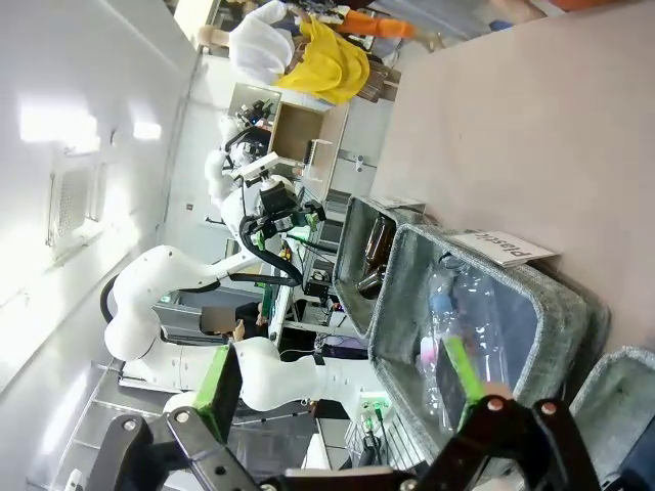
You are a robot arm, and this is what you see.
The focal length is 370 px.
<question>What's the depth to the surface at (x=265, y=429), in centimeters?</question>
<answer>383.8 cm</answer>
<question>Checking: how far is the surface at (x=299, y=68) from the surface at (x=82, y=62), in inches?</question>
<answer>67.9 in</answer>
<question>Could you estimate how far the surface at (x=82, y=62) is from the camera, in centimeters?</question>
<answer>212.4 cm</answer>
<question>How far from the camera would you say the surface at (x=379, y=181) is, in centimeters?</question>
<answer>91.7 cm</answer>
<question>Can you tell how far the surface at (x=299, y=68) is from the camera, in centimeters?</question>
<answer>207.2 cm</answer>
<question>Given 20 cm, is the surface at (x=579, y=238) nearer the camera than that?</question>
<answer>no</answer>
